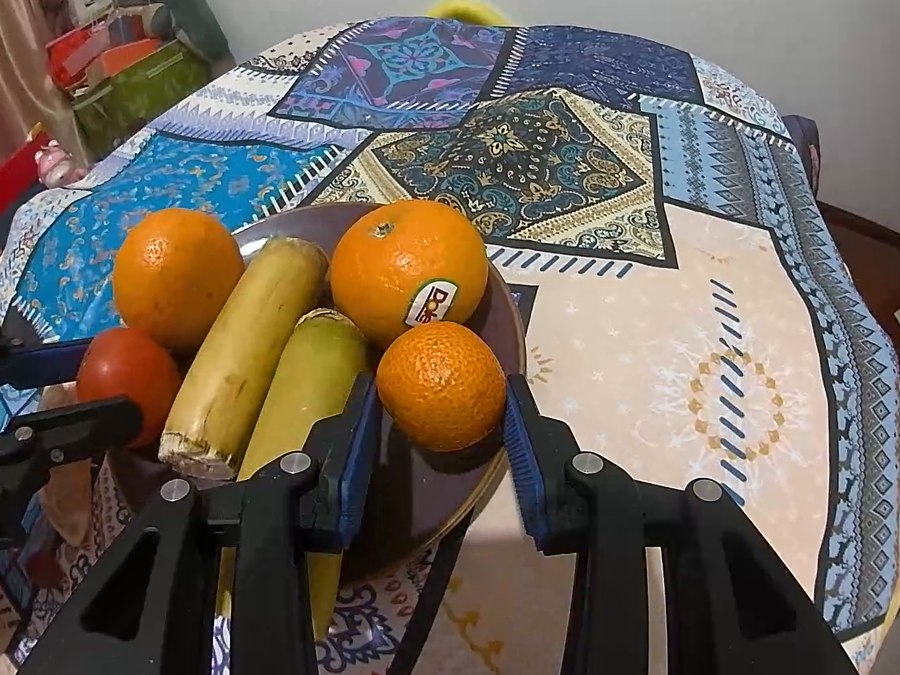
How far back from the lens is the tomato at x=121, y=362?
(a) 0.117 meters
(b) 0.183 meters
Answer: a
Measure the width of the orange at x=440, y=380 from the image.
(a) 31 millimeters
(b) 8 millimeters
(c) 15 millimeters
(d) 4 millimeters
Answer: a
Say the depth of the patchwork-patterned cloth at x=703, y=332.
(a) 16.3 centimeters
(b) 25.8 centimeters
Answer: a
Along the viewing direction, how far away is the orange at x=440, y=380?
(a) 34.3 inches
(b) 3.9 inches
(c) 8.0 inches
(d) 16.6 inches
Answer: b
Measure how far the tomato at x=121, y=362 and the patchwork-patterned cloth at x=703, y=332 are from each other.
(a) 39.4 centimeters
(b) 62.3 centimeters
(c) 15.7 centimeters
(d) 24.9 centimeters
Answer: d
